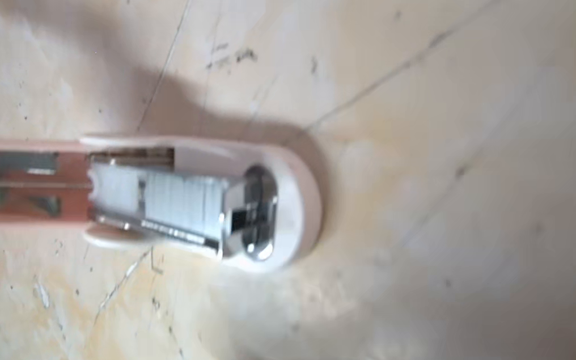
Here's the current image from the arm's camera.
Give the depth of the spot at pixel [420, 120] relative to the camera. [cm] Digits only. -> 7.3
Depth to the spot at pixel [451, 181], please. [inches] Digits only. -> 2.8
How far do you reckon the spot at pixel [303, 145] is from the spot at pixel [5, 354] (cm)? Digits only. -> 27.2
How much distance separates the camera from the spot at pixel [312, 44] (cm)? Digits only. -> 8.2
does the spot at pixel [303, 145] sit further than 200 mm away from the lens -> No.
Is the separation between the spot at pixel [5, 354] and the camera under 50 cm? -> Yes.
